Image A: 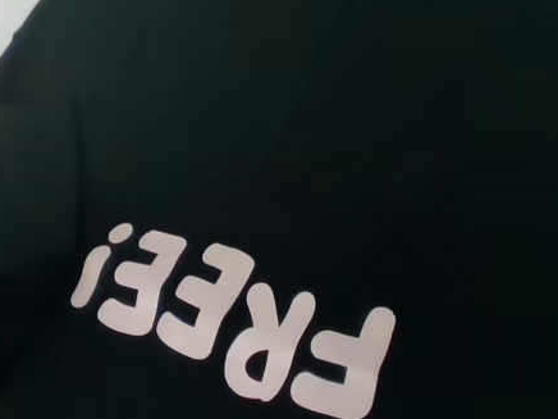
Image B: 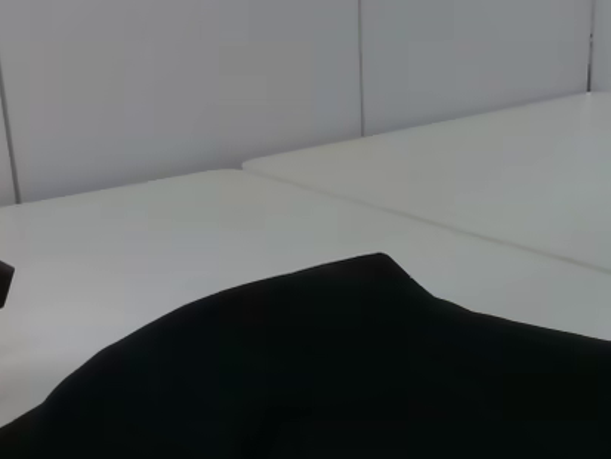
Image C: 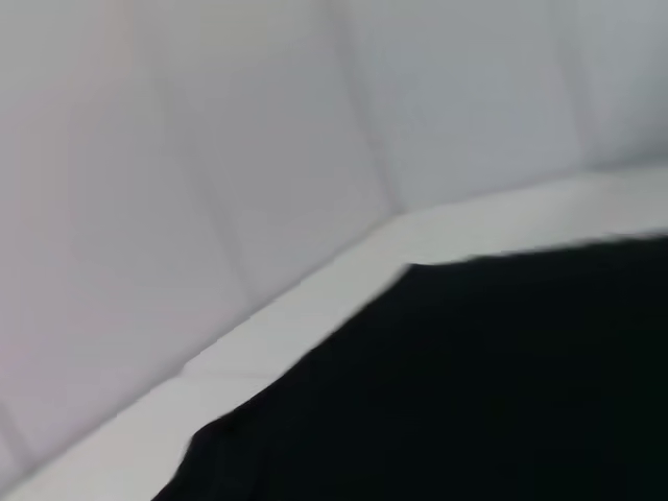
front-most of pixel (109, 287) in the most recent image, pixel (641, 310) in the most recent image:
pixel (641, 310) in the most recent image
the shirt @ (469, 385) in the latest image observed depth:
541mm
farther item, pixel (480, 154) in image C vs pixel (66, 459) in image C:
pixel (480, 154) in image C
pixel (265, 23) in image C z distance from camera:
1072mm
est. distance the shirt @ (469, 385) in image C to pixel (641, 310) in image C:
161mm
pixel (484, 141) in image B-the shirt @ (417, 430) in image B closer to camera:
the shirt @ (417, 430) in image B
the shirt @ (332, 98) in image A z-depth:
381mm
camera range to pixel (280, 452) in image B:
368mm
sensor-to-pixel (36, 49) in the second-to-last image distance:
793mm
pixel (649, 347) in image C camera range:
487mm
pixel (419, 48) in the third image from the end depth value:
371mm
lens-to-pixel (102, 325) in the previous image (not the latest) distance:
514mm
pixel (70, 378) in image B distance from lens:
429mm
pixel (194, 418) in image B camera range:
393mm
